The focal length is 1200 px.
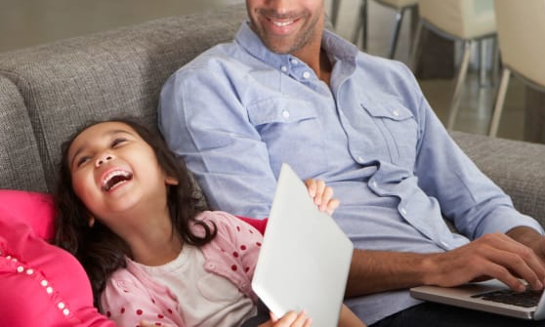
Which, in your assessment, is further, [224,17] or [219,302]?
[224,17]

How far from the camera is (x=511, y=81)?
15.7ft

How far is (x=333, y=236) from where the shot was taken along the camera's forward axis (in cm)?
174

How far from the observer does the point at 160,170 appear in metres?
1.87

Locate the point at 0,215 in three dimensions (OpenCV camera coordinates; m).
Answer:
(-0.39, 0.07, 1.73)

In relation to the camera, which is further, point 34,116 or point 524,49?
point 524,49

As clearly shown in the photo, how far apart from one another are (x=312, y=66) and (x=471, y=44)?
179cm

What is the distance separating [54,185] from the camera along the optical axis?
2002mm

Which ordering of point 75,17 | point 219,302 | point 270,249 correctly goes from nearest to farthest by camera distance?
point 270,249 < point 219,302 < point 75,17

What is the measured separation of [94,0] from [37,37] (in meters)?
0.92

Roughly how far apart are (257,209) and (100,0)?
4.69 m

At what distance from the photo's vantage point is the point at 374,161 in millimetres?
2125

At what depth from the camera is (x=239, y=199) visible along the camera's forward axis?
76.8 inches

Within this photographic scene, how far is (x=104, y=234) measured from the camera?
5.95 ft

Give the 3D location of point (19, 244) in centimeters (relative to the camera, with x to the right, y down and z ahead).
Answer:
(-35, 11, 166)

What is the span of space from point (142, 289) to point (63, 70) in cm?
49

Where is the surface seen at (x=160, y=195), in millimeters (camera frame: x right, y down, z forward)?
(-172, 49, 1835)

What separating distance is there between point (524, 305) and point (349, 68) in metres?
0.62

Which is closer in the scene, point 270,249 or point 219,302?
point 270,249

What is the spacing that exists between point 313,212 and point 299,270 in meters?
0.12

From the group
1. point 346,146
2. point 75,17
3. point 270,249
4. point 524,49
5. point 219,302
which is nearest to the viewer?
point 270,249

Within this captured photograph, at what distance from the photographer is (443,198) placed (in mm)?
2219

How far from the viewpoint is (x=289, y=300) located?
1517 mm
